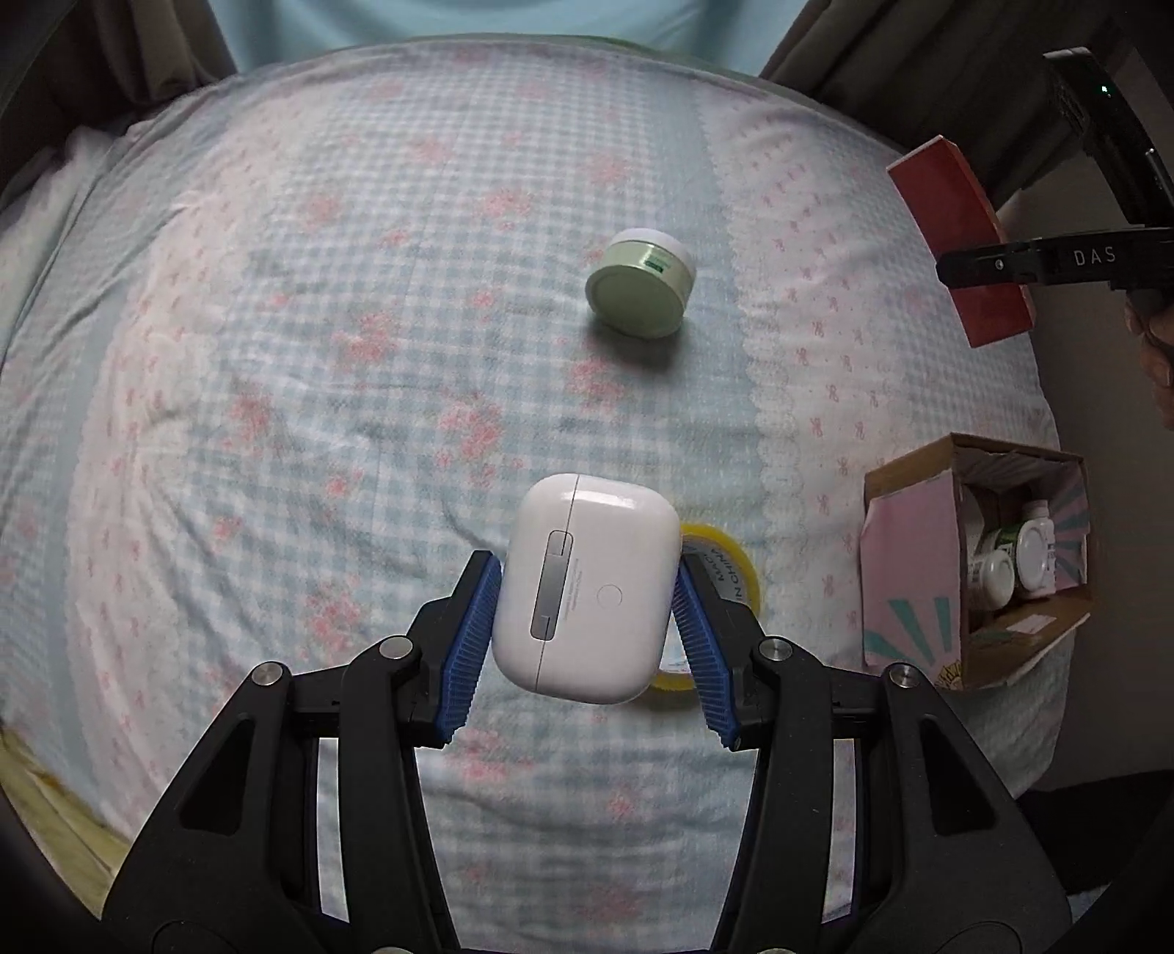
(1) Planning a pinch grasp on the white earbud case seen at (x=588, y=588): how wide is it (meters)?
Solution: 0.040 meters.
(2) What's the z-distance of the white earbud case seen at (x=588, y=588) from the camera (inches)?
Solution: 3.9 inches.
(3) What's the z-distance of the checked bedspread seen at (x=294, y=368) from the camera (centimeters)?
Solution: 26.8 centimeters.
